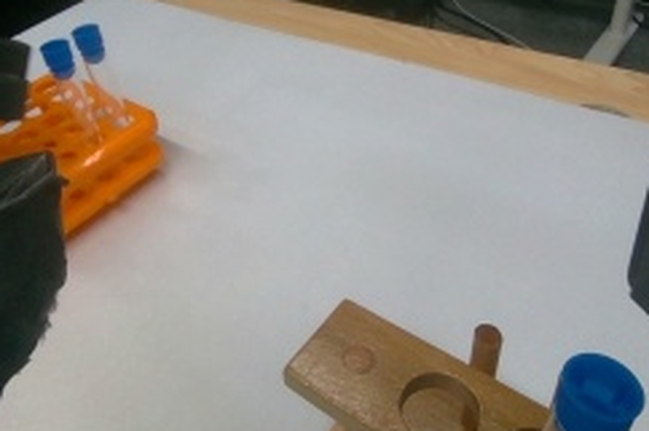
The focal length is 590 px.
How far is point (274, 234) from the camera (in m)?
0.349
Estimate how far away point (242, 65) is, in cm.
51.6
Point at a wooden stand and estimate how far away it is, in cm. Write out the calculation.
Pixel: (419, 405)
Edges: (285, 381), (497, 381)
Size in the image = 497 - 285 = 212 px
True size ≈ 6.4 cm
Distance from the camera = focal length × true size / size in the image = 590 × 6.4 / 212 = 17.8 cm
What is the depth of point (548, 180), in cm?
35.7
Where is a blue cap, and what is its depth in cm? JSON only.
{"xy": [602, 400], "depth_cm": 12.5}
